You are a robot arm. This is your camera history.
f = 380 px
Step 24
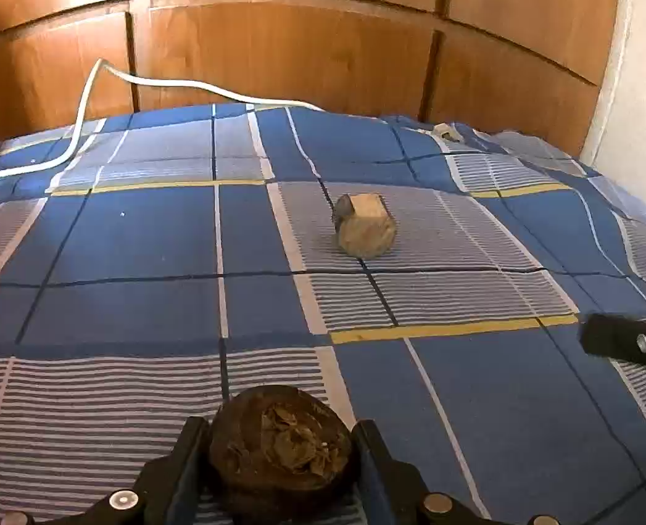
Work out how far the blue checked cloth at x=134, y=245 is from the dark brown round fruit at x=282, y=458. about 151 mm
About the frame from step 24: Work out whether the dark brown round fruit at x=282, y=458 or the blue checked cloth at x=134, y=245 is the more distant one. the blue checked cloth
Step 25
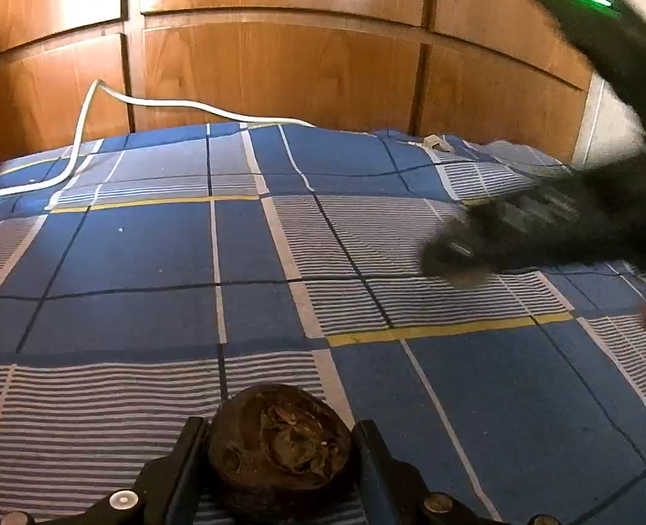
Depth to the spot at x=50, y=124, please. about 371 mm
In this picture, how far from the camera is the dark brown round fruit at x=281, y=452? about 88 mm
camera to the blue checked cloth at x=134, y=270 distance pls about 184 mm
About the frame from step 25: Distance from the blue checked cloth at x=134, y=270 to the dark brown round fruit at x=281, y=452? about 139 mm
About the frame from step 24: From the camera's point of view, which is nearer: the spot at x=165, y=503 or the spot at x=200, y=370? the spot at x=165, y=503
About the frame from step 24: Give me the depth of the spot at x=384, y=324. about 167 mm
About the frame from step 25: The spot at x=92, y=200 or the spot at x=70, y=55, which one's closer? the spot at x=92, y=200
